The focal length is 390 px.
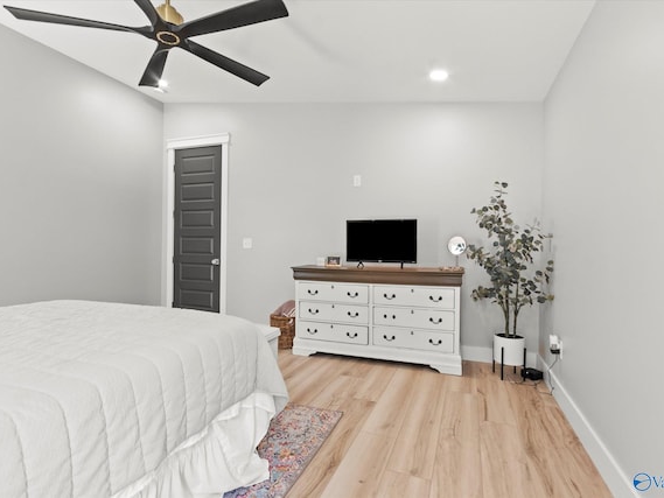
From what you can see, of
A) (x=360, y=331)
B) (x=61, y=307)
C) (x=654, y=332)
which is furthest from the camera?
(x=360, y=331)

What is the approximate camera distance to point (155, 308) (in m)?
2.12

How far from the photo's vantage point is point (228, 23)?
2021 mm

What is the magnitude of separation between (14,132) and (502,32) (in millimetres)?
3674

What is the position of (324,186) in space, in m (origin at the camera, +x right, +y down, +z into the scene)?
(-0.08, -0.67, 4.12)

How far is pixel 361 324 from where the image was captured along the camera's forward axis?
356 cm

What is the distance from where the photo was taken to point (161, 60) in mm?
2477

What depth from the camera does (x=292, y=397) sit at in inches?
107

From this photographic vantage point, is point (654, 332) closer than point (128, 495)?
No

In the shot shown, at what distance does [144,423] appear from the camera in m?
1.22

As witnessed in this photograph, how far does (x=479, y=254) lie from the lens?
3.26 m

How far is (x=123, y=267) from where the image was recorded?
4.13 meters

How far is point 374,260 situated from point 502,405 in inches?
63.6

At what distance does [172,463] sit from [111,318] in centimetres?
80

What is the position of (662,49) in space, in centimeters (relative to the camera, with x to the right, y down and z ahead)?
(119, -72, 140)

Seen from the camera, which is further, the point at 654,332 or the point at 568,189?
the point at 568,189

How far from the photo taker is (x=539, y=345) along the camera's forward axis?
11.3ft

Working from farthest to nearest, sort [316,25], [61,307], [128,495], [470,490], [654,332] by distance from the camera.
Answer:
[316,25] → [61,307] → [470,490] → [654,332] → [128,495]

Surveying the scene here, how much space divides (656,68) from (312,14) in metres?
1.84

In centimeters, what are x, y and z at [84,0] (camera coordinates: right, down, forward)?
(-158, -159, 246)

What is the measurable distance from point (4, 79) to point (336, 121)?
2809mm

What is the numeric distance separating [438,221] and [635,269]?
2227 mm

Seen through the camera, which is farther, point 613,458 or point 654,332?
point 613,458
